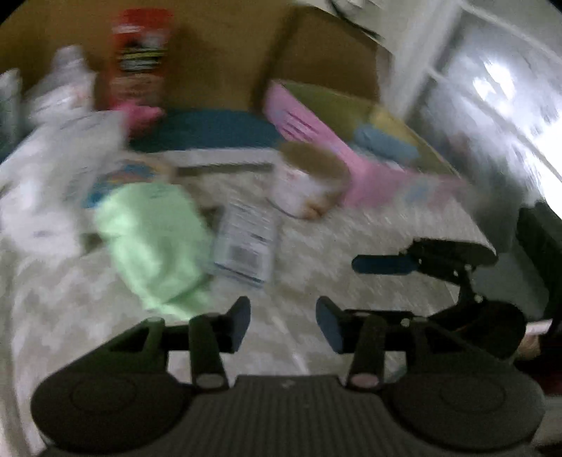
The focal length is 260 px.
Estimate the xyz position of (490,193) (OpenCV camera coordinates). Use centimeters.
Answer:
(54.7, -12.7, 54.1)

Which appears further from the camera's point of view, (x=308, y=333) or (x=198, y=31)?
(x=198, y=31)

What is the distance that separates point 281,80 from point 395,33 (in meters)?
0.44

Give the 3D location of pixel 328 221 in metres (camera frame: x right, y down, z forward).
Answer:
(0.046, -0.021, 0.292)

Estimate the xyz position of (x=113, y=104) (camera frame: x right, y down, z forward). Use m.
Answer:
(-0.250, -0.196, 0.277)

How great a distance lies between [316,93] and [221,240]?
17.16 inches

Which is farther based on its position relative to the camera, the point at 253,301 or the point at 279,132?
the point at 279,132

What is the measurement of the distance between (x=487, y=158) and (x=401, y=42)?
0.42 metres

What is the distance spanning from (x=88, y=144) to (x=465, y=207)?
819 mm

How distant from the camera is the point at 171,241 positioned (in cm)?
17.5

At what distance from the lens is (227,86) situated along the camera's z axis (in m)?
0.46

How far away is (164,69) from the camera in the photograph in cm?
36.7

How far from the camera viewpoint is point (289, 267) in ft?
0.76

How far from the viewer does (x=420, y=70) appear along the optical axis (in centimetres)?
58.9

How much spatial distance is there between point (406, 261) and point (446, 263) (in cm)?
3.9

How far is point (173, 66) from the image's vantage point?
371 millimetres

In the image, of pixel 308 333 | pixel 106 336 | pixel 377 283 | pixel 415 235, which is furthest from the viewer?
pixel 415 235

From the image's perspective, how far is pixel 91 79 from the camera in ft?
0.81

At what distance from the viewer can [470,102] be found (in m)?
0.51

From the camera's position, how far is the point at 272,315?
19.6 centimetres

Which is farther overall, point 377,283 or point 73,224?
point 377,283

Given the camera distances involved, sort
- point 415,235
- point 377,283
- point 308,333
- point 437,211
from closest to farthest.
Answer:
point 308,333 → point 377,283 → point 415,235 → point 437,211

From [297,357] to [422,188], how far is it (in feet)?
1.06
